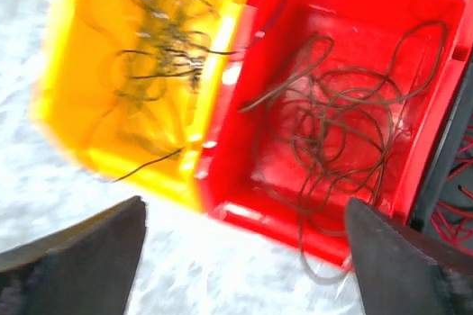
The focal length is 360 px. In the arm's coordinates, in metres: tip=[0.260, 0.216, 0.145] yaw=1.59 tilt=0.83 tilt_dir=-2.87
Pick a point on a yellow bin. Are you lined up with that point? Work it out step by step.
Yellow bin: at (120, 119)
Spot straight below the gripper: (298, 171)
Error right in the picture ≈ -0.152 m
Error up in the picture ≈ 0.042 m
Picture right, in the arm's axes = (cos(yaw), sin(yaw)) = (cos(1.59), sin(1.59)) = (-0.019, 1.000)
Picture up, in the arm's axes = (-sin(yaw), cos(yaw)) = (-1.000, -0.019)
Move = error right × picture right + error up × picture up = -0.152 × (-0.019, 1.000) + 0.042 × (-1.000, -0.019) = (-0.039, -0.153) m
New position = tip + move = (0.260, 0.216) + (-0.039, -0.153) = (0.221, 0.063) m
Length of the move = √((-0.039)² + (-0.153)²) = 0.158 m
Lined up (within 0.02 m)? 0.158 ≥ 0.02, so no
